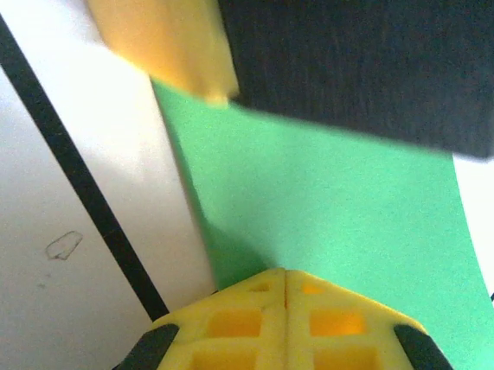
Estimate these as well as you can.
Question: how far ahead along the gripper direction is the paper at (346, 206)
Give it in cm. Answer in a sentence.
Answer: The fingertips would come level with the paper at (346, 206) after a forward move of 2.1 cm.

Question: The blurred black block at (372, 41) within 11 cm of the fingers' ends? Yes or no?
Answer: Yes

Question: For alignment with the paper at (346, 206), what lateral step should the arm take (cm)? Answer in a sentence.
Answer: The TCP must translate sideways to align with the paper at (346, 206), by 2.0 cm to the right.

